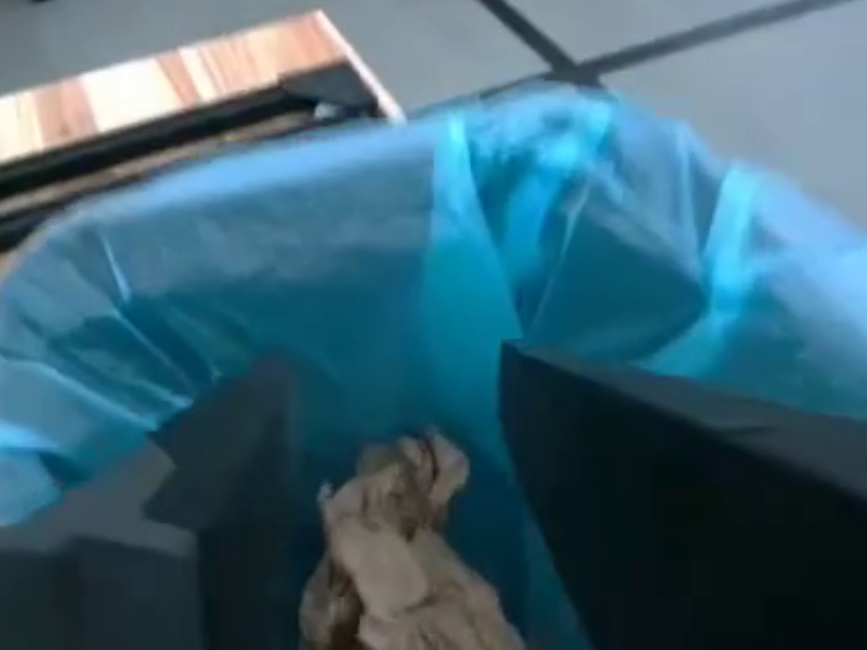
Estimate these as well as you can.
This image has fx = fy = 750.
As seen in the frame, on which horizontal side of the fingertips is the bag at (275, 284)? -> Left
What camera-frame translation would place the bag at (275, 284) exactly where the crumpled brown wad at (388, 538) is (left/right, up/down, forward/back)? -> Right 3.3 centimeters, then down 7.9 centimeters, then forward 2.6 centimeters
